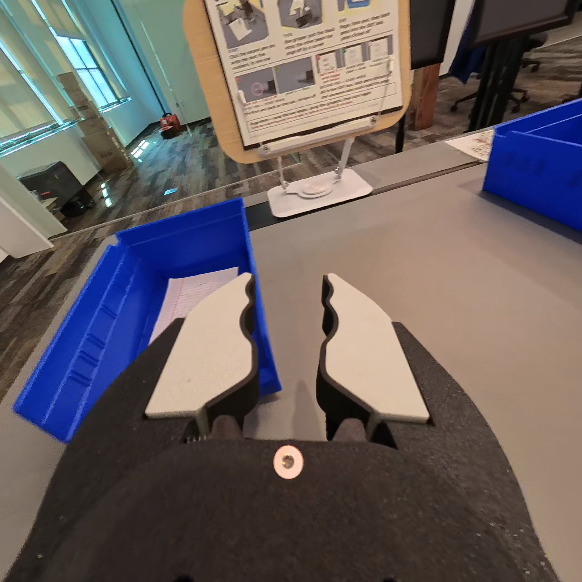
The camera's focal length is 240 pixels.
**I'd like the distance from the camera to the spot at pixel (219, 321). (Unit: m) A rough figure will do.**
0.09 meters

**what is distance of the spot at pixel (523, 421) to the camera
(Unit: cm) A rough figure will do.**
21 centimeters

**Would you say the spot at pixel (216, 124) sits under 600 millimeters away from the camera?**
Yep

